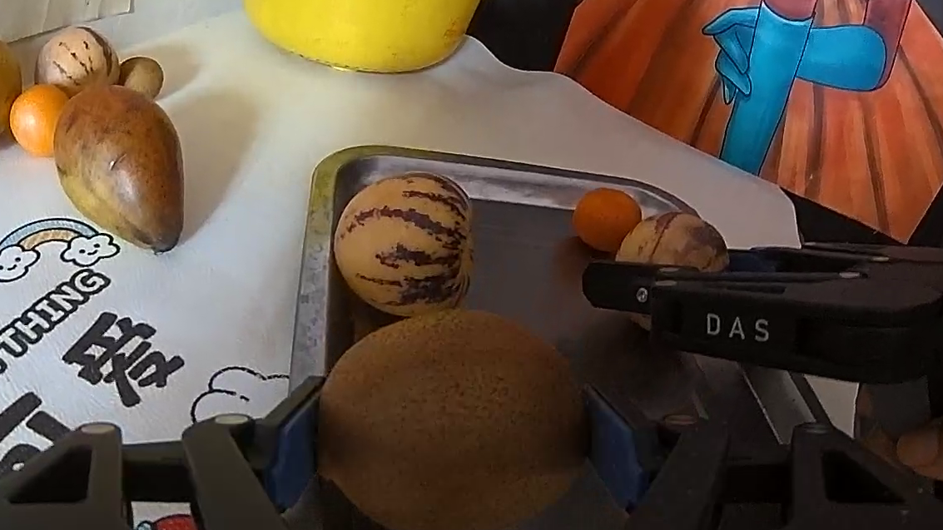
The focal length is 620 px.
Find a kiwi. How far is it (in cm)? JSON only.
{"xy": [452, 429], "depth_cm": 11.9}
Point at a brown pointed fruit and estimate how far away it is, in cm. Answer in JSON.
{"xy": [115, 144], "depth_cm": 19.8}
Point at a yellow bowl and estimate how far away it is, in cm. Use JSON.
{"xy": [359, 5], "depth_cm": 35.9}
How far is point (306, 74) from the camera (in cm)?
39.4
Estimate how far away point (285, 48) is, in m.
0.410
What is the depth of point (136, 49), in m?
0.365
